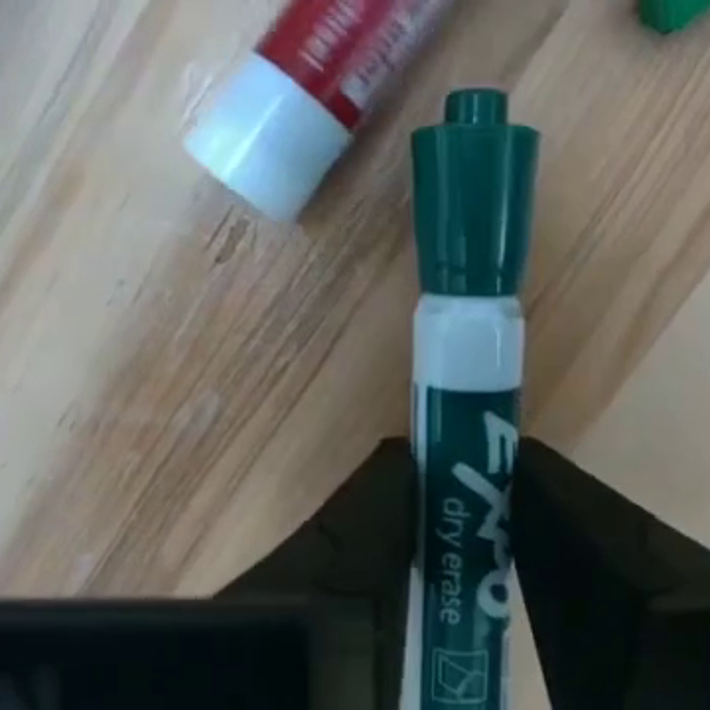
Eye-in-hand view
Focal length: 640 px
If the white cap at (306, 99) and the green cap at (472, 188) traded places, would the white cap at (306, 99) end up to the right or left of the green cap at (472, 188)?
right

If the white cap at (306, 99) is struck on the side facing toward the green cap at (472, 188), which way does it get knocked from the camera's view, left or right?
left

